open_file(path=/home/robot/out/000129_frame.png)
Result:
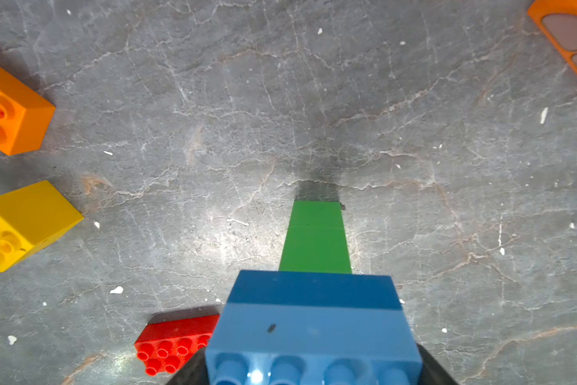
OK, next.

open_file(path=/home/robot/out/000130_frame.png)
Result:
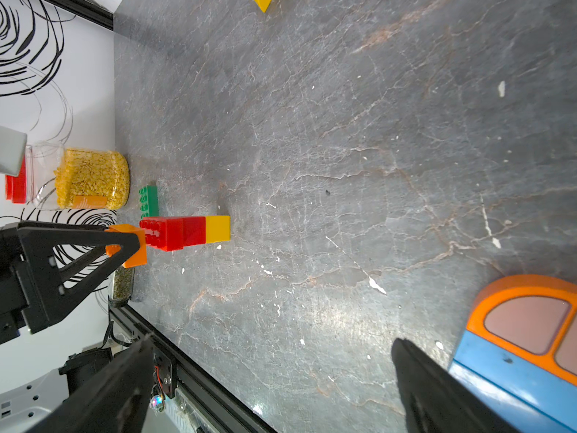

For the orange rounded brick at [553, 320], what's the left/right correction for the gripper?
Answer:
For the orange rounded brick at [553, 320]: 135 millimetres to the right.
